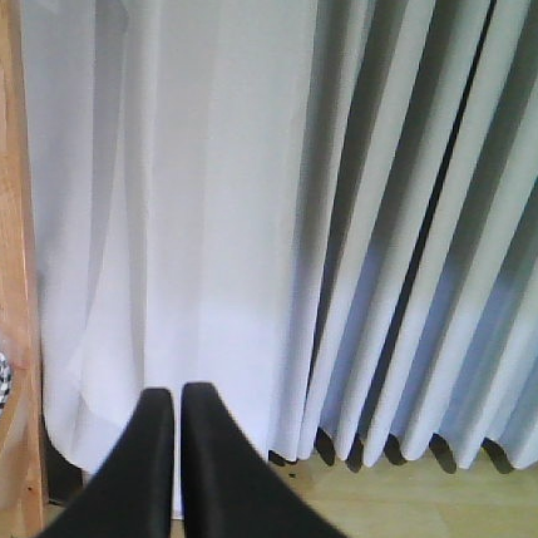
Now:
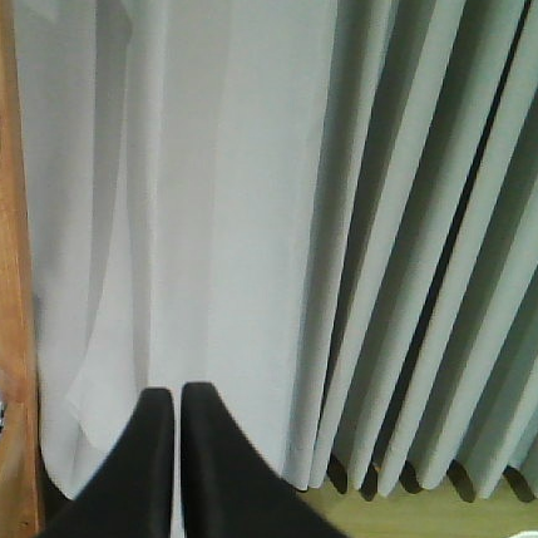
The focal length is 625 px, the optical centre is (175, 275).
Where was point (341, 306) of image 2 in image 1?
[327, 284]
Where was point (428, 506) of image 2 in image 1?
[411, 476]
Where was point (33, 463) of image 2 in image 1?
[37, 428]
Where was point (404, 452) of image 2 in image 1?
[387, 425]
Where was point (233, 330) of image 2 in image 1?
[224, 304]
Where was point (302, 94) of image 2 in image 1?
[287, 81]
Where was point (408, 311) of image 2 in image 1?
[389, 288]
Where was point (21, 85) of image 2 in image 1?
[26, 73]
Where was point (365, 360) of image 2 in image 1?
[350, 336]
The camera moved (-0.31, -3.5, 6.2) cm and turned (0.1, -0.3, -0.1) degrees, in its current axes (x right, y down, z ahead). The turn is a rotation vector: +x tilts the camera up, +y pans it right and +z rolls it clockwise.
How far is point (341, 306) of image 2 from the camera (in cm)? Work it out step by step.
Same point in image 1: (327, 284)
Lens distortion: small
With the camera's turn undone = (327, 284) rotated by (-0.1, 0.3, 0.1) degrees = (330, 285)
Disparity in y = 285 − 306 = -21 px
Pixels from centre = 285 − 275 = 10 px
Depth = (focal length × move down − pixels from centre × move ahead) ÷ disparity = (625 × (-3.5) − 10 × 6.2) ÷ (-21) = (-2187.5 − 62) ÷ (-21) = -2249.5 ÷ (-21) = 107.1 cm
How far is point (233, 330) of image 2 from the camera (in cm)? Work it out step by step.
Same point in image 1: (224, 304)
Lens distortion: small
With the camera's turn undone = (224, 304) rotated by (-0.1, 0.3, 0.1) degrees = (227, 305)
Disparity in y = 305 − 330 = -25 px
Pixels from centre = 305 − 275 = 30 px
Depth = (focal length × move down − pixels from centre × move ahead) ÷ disparity = (625 × (-3.5) − 30 × 6.2) ÷ (-25) = (-2187.5 − 186) ÷ (-25) = -2373.5 ÷ (-25) = 94.9 cm
